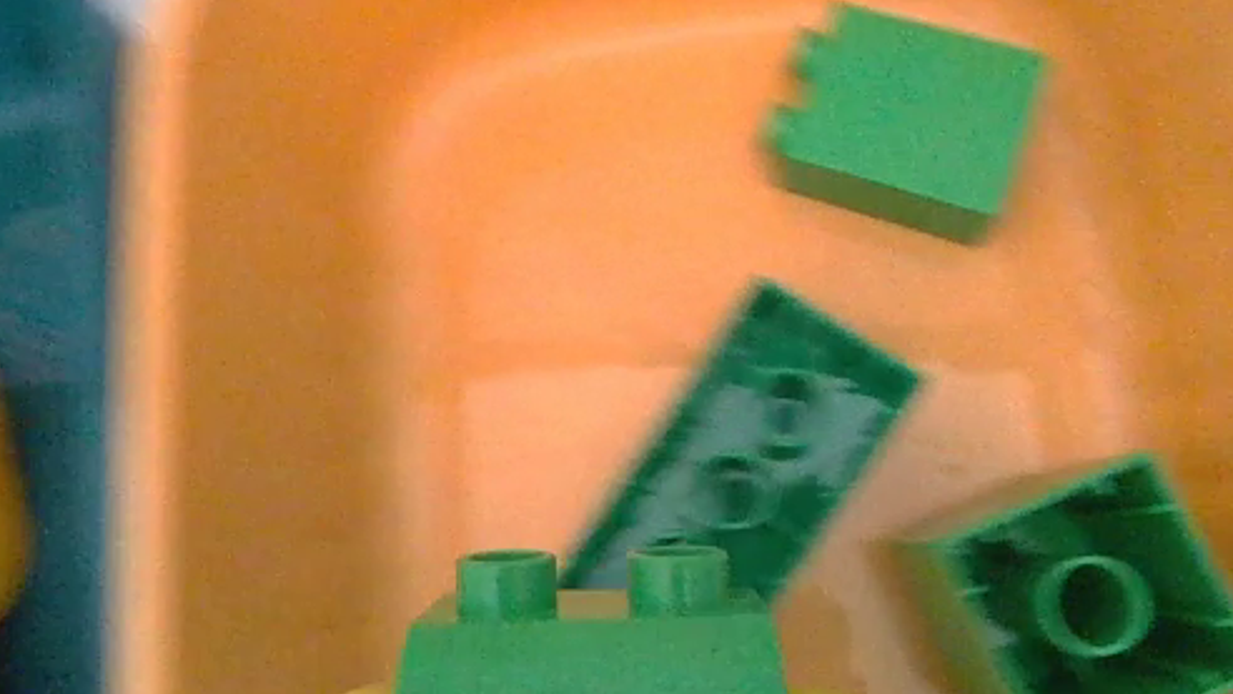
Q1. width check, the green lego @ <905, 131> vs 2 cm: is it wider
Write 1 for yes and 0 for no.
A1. 1

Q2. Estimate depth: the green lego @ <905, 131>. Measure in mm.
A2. 172 mm

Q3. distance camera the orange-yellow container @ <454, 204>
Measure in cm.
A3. 20.8 cm

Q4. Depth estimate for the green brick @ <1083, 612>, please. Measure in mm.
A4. 140 mm

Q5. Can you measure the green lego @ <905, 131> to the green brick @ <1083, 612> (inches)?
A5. 3.3 in

